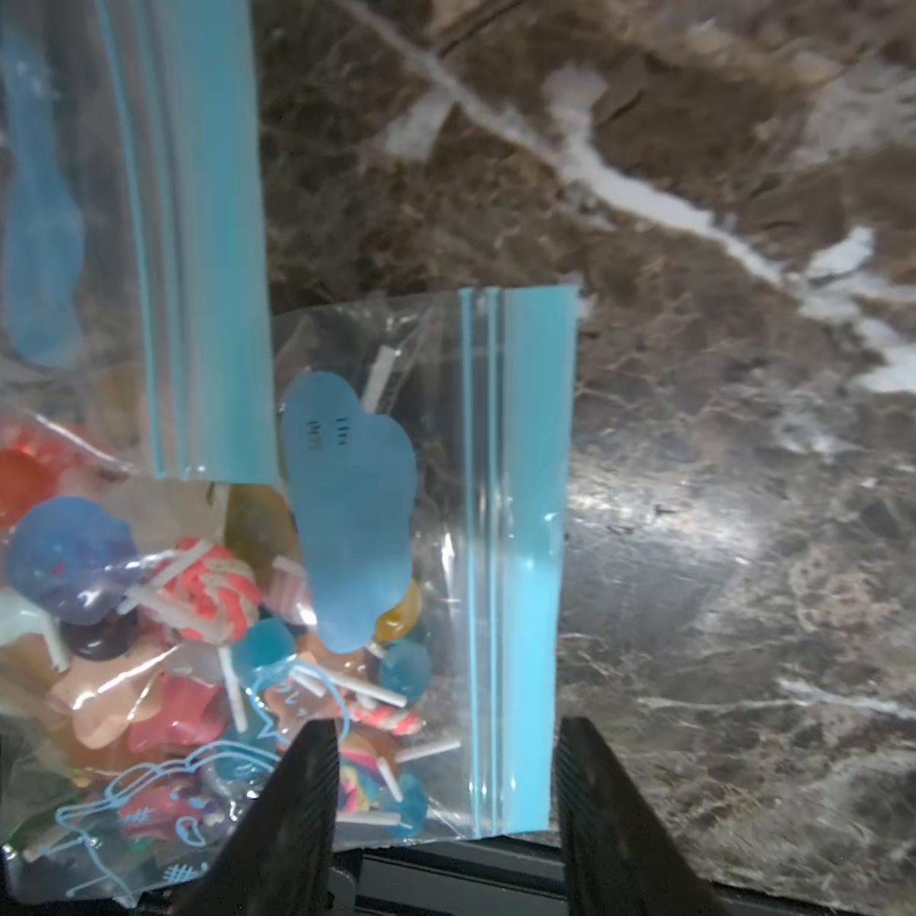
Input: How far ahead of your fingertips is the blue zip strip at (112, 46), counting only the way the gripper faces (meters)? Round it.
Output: 0.03
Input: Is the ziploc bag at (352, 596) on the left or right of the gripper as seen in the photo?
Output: left
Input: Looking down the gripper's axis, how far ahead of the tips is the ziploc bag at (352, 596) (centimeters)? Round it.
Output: 3
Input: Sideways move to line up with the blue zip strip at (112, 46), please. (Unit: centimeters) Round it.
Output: left by 5
